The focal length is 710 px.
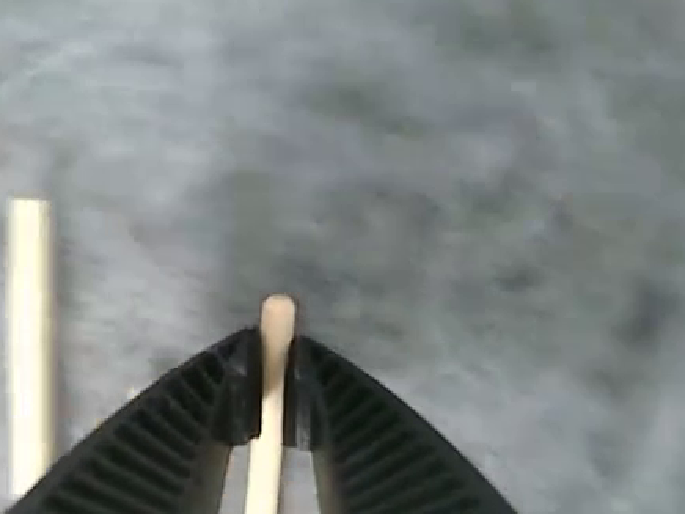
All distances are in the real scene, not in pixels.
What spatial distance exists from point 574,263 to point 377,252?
3.1cm

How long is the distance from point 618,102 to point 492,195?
0.022 metres

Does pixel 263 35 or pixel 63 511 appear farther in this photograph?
pixel 263 35

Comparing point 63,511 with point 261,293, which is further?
point 261,293

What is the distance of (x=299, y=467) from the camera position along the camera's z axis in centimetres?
12.5

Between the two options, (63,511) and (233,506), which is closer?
(63,511)

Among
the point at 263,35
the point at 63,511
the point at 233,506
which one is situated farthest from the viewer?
the point at 233,506

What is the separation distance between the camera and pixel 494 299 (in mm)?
116

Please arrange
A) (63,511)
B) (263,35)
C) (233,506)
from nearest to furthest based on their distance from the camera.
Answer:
(63,511)
(263,35)
(233,506)

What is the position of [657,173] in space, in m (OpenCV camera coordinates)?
(0.047, -0.013, 0.108)

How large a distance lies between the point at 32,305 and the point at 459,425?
7.5 centimetres

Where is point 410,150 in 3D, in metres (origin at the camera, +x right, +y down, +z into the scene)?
(0.011, -0.017, 0.111)

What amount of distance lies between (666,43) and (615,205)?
0.024m

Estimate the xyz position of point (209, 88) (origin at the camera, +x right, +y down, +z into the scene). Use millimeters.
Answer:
(-21, -27, 111)

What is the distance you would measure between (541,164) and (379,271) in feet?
0.100

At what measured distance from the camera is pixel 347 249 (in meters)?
0.116

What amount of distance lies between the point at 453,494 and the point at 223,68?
7.1 centimetres

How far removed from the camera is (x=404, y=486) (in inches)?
3.66

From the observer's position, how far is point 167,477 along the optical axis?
0.092 meters

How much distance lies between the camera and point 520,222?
0.112 metres

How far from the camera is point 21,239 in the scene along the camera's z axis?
0.117 meters

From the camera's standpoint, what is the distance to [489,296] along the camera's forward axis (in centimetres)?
11.6

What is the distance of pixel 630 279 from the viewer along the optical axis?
11.2cm
